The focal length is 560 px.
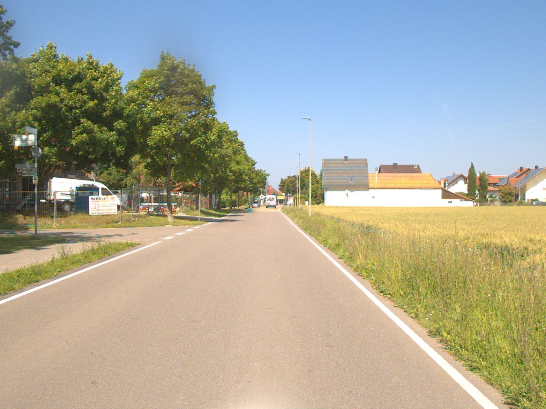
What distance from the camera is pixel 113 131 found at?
33254 millimetres

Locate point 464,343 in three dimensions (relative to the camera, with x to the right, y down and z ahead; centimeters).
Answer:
(197, 137, 576)

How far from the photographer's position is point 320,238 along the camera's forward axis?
71.9 ft

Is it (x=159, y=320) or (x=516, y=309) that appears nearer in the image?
(x=516, y=309)

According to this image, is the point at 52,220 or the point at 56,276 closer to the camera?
the point at 56,276

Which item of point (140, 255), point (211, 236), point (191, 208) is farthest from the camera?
point (191, 208)

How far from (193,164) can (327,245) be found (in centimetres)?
2052

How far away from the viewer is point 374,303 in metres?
8.58

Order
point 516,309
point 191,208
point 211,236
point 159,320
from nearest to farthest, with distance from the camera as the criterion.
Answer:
1. point 516,309
2. point 159,320
3. point 211,236
4. point 191,208

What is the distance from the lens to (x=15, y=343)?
6.07m

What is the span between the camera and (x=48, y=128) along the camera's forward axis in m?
33.0

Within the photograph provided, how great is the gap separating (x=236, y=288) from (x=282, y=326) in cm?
282

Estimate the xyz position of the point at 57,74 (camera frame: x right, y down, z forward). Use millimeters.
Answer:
(-12029, -6898, 31591)

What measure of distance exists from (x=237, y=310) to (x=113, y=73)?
28.9m

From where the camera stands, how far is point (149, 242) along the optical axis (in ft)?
66.9

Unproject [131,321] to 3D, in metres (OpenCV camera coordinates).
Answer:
(-1.78, 1.40, 7.12)

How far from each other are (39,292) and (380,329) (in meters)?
5.61

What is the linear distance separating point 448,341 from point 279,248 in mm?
11764

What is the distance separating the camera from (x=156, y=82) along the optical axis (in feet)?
120

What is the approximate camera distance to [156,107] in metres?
36.1

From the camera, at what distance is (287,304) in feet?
27.6

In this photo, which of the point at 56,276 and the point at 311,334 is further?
the point at 56,276

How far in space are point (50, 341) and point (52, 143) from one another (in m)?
35.9
